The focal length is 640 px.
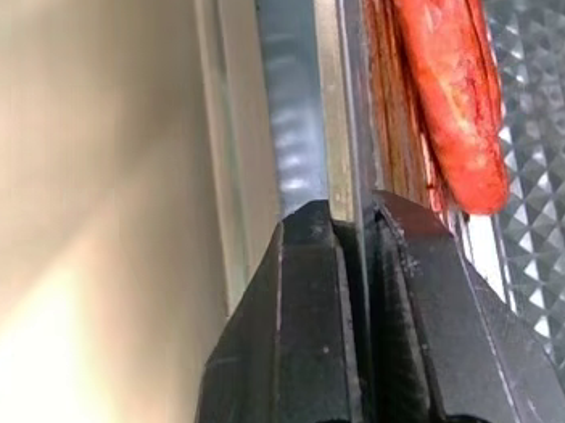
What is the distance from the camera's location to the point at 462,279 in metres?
0.07

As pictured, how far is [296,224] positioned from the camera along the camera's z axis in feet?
0.27

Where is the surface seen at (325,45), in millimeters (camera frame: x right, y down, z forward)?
(6, -22, 84)

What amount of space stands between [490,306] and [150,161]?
173 mm

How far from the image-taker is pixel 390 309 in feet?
0.23

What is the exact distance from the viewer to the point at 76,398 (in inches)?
7.00

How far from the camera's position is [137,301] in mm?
206

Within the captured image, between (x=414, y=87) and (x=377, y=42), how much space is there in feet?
0.11

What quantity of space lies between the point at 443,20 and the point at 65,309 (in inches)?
4.98

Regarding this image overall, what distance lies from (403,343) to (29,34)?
0.552ft

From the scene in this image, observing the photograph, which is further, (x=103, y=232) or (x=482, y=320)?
(x=103, y=232)

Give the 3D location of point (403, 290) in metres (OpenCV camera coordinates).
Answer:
(0.013, 0.008, 0.068)

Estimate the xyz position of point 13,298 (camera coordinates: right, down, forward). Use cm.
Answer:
(-6.9, 2.2, 16.8)

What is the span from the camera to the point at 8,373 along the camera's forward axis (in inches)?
6.36

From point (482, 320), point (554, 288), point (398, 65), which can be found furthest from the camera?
point (554, 288)

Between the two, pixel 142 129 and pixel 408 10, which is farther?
pixel 142 129

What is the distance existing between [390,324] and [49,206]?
140 millimetres

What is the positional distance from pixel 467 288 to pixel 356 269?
14mm

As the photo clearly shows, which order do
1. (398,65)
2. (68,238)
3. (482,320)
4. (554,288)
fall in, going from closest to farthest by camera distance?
1. (482,320)
2. (398,65)
3. (68,238)
4. (554,288)

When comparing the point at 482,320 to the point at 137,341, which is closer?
the point at 482,320

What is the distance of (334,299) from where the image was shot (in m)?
0.07

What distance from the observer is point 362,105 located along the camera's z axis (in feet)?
0.28

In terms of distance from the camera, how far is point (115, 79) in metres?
0.22
